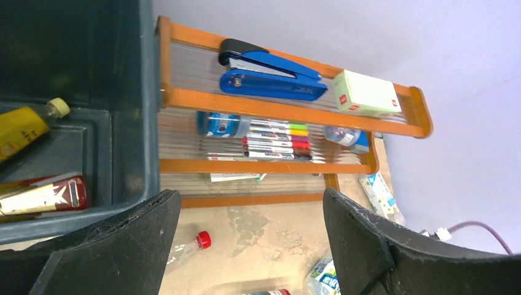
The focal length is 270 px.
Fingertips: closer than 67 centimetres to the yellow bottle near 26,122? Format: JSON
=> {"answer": true}
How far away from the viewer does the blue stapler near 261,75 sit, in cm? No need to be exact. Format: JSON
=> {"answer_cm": 31}
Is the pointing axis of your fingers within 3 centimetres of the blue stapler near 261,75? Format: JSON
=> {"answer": false}
